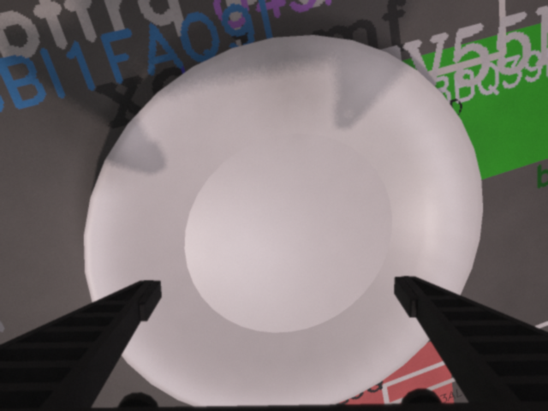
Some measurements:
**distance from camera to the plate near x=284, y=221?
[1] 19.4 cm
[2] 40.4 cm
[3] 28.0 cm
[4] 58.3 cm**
1

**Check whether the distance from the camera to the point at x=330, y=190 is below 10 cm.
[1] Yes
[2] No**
2

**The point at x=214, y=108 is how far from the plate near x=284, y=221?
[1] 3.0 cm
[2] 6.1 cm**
2

